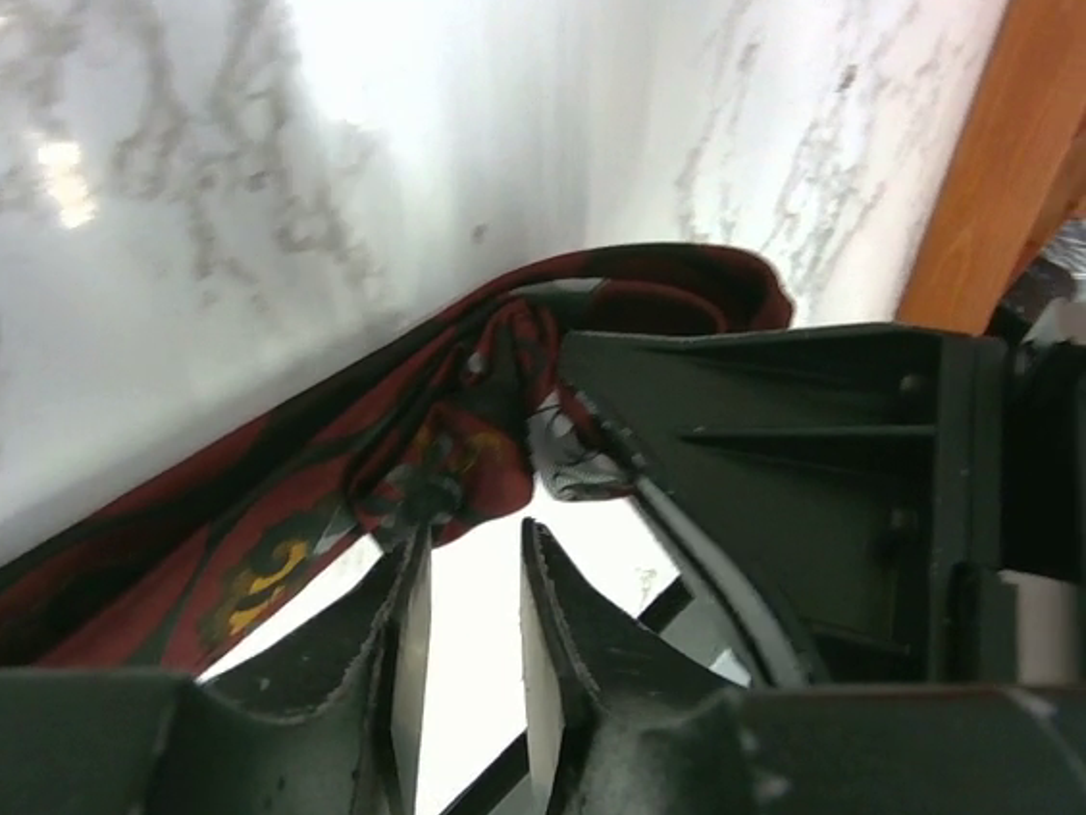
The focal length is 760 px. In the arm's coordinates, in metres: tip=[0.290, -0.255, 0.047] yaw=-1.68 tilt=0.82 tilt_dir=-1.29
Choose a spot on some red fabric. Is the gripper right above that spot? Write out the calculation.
Red fabric: at (413, 436)
Spot straight below the gripper: (396, 487)
Error right in the image ≈ 0.009 m
Error up in the image ≈ 0.006 m
Image right, in the arm's axes = (cos(yaw), sin(yaw)) = (cos(-1.68), sin(-1.68)) = (-0.109, -0.994)
Image up, in the arm's axes = (-sin(yaw), cos(yaw)) = (0.994, -0.109)
Move = error right * image right + error up * image up = 0.009 * (-0.109, -0.994) + 0.006 * (0.994, -0.109) = (0.005, -0.010) m
Target = tip + move = (0.290, -0.255) + (0.005, -0.010) = (0.295, -0.265) m
Length of the move = sqrt(0.005^2 + (-0.010)^2) = 0.011 m
Lined up (within 0.02 m)? 0.011 < 0.02, so yes
